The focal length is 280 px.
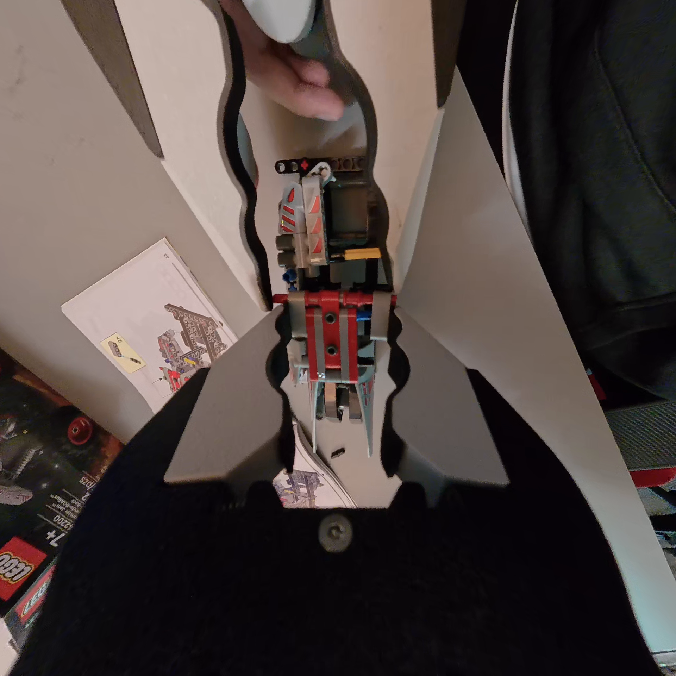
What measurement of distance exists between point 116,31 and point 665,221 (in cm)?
26.2

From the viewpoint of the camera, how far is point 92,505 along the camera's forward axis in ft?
0.188

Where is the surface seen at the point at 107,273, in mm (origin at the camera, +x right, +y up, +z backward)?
(-186, 52, -229)

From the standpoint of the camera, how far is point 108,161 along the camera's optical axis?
0.631 ft

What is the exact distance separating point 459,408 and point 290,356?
88 millimetres

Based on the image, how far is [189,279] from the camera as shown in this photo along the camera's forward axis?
0.739 ft

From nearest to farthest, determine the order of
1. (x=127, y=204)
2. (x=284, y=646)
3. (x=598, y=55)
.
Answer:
1. (x=284, y=646)
2. (x=598, y=55)
3. (x=127, y=204)

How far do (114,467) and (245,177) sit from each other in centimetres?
9.6

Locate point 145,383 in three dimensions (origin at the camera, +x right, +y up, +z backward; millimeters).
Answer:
(-188, -45, -277)

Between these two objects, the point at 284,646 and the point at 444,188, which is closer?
the point at 284,646

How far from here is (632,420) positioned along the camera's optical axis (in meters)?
0.282

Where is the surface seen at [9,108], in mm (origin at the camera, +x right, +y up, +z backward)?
(-212, 148, -183)

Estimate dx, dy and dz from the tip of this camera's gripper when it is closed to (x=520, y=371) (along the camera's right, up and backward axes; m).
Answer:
(0.151, -0.042, -0.082)

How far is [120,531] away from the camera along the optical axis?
0.053 meters

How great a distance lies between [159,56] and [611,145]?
218 millimetres

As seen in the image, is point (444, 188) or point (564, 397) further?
point (564, 397)

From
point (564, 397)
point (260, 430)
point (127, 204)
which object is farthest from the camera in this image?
point (564, 397)

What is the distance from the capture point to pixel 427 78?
0.261ft

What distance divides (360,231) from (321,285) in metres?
0.064

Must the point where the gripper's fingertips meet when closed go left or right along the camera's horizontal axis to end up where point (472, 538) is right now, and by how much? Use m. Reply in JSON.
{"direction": "right", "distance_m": 0.023}

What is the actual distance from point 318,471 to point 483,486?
0.857ft

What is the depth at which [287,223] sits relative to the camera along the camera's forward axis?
0.440 feet

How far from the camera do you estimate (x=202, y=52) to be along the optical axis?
7.6 cm

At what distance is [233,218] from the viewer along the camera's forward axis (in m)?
0.099

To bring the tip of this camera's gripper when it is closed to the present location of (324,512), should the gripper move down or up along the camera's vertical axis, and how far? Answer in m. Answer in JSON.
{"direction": "down", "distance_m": 0.047}

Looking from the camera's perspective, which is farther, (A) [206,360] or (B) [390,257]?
(A) [206,360]

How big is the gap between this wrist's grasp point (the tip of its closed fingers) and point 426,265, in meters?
0.090
